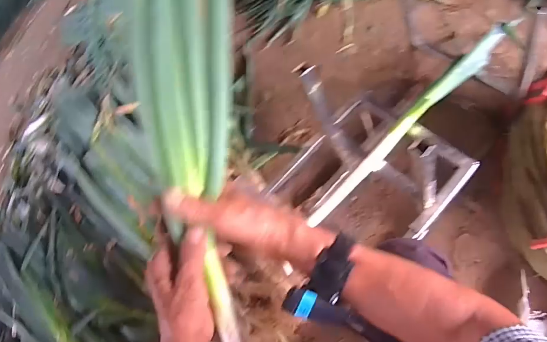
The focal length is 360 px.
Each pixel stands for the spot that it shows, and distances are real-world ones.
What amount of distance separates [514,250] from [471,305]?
23.24 inches

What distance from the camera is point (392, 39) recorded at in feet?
3.605

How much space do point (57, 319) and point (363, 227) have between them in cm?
89.5

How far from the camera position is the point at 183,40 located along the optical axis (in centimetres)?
33.1

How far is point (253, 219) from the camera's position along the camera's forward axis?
357mm

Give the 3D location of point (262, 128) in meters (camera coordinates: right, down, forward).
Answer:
(-0.036, -0.140, 1.198)

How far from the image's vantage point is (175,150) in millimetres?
351

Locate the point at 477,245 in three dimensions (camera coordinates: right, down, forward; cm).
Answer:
(51.3, 19.8, 80.6)

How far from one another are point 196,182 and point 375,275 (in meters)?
0.202

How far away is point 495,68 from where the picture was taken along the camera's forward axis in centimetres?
92.6

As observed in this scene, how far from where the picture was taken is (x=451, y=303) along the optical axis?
303 millimetres

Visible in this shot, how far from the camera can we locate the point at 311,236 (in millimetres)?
362

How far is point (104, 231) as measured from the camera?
0.955 m

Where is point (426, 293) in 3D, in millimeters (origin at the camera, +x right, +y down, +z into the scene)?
(146, 122, 318)

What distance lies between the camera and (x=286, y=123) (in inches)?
46.31

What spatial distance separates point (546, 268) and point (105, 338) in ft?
3.700

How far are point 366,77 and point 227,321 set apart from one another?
0.954 meters
